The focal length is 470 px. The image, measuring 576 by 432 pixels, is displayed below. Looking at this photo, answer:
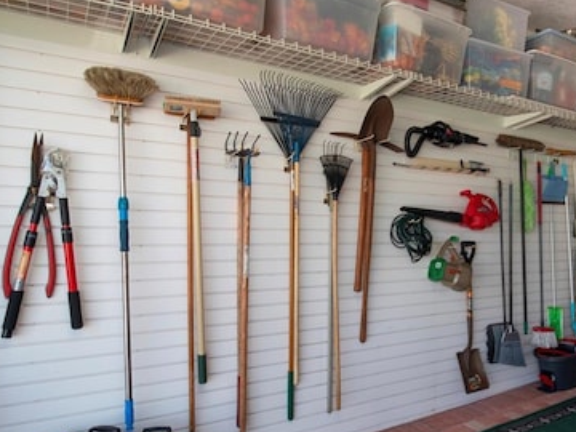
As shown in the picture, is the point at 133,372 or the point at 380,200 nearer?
the point at 133,372

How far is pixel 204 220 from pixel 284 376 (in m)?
1.00

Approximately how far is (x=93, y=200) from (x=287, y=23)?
1.23m

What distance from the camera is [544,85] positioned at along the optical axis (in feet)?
10.7

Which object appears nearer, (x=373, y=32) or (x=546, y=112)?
(x=373, y=32)

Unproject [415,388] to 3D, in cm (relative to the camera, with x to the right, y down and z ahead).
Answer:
(89, 120, 316)

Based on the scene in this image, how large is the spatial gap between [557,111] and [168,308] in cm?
296

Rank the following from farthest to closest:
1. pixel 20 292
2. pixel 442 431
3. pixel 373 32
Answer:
pixel 442 431, pixel 373 32, pixel 20 292

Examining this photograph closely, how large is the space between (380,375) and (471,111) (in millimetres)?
2021

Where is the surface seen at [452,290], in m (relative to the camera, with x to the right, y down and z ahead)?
(1.21, 0.55, 3.31)

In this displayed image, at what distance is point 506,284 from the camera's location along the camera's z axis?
11.8ft

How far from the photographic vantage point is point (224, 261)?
8.48 ft

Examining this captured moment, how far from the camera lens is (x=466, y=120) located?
3395mm

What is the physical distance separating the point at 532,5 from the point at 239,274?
9.67 ft

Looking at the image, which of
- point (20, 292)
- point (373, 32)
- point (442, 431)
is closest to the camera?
point (20, 292)

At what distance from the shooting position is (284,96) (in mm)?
2717

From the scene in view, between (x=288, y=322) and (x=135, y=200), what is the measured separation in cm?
105

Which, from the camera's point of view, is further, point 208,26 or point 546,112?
point 546,112

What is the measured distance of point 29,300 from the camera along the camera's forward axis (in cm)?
224

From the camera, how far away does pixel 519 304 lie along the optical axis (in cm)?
367

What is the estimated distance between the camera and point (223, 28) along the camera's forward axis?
7.20 ft

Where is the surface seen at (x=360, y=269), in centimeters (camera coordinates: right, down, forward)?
(46, 33, 289)

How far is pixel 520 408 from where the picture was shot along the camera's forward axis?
3233 millimetres
